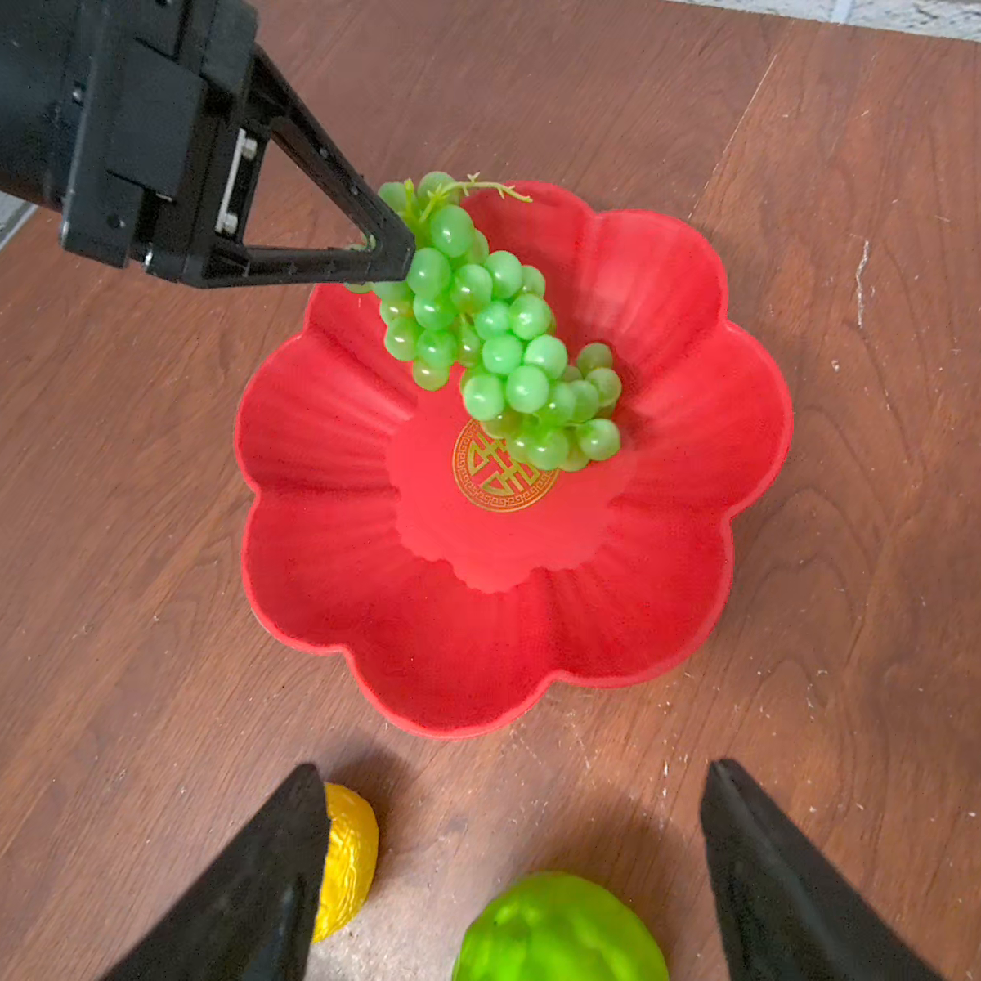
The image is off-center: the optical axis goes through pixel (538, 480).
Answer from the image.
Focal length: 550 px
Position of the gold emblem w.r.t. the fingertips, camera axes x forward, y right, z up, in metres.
(0.199, -0.005, 0.047)
